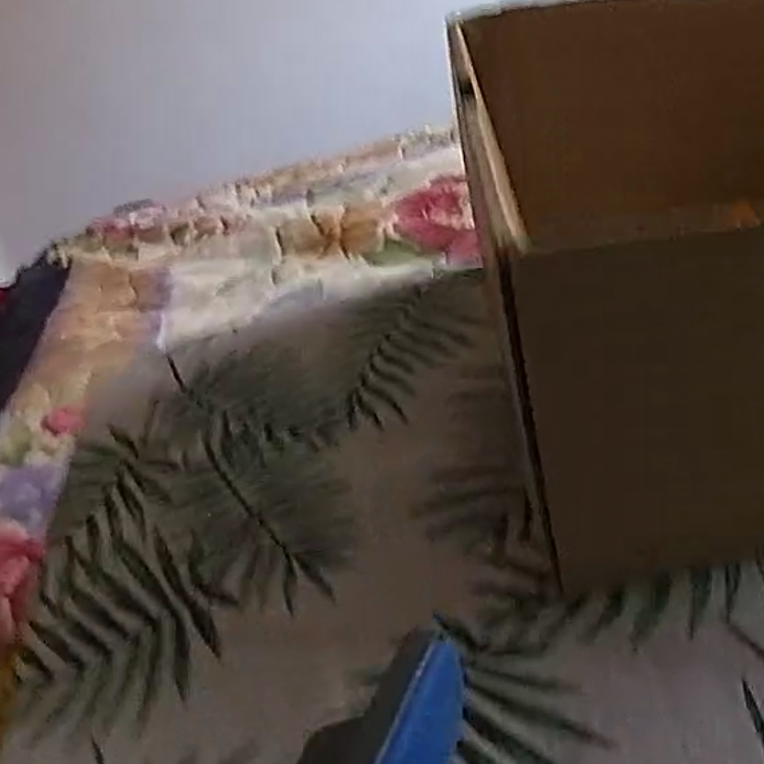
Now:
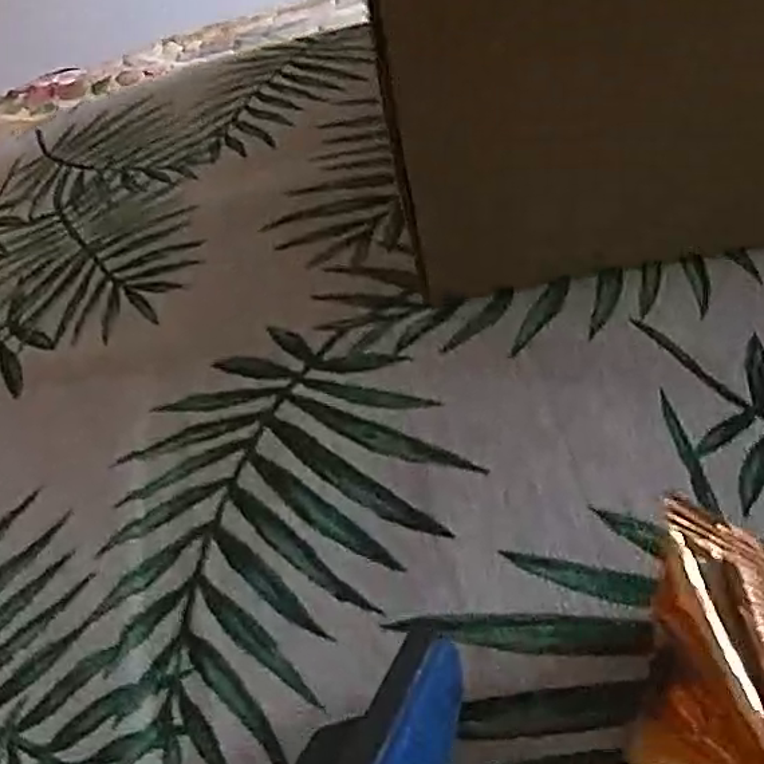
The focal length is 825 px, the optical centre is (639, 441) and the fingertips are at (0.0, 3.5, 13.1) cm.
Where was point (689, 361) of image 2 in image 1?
[763, 653]
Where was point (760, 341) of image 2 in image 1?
out of view
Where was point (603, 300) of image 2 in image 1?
[698, 599]
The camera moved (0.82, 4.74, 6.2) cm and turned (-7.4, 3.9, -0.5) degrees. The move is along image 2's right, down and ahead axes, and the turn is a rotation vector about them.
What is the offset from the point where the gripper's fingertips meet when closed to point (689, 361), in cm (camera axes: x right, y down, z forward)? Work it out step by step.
Same point in image 1: (763, 653)
Lens distortion: small
With the camera's turn undone = (763, 653) rotated by (7.4, -3.9, 0.5) degrees = (702, 542)
Shift in y = 542 − 361 = 181 px
Pixels from centre = 542 − 441 = 101 px
Depth = (focal length × move down − pixels from centre × move ahead) ÷ shift = (825 × 4.74 − 101 × 6.2) ÷ 181 = (3910.5 − 626.2) ÷ 181 = 3284.3 ÷ 181 = 18.1 cm
Right of the camera = (x − centre x) × depth ÷ focal length = (689 − 639) × 18.1 ÷ 825 = 1.1 cm
Down from the camera = (y − centre y) × depth ÷ focal length = (361 − 441) × 18.1 ÷ 825 = -1.8 cm
From the fingertips = (right, down, depth) − fingertips = (1.1, -1.8, 18.1) − (0.0, 3.5, 13.1) = (1.1, -5.3, 5.0) cm
If I closed now, would that point be between the fingertips? no
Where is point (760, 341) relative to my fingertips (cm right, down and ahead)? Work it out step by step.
Same point in image 1: out of view, so can't triangulate
Depth by eye ≈ 17.8 cm
Right of the camera = (x − centre x) × depth ÷ focal length = (760 − 639) × 17.8 ÷ 825 = 2.6 cm
Down from the camera = (y − centre y) × depth ÷ focal length = (341 − 441) × 17.8 ÷ 825 = -2.2 cm
From the fingertips = (right, down, depth) − fingertips = (2.6, -2.2, 17.8) − (0.0, 3.5, 13.1) = (2.6, -5.7, 4.7) cm
If I closed now, would that point be between the fingertips? no
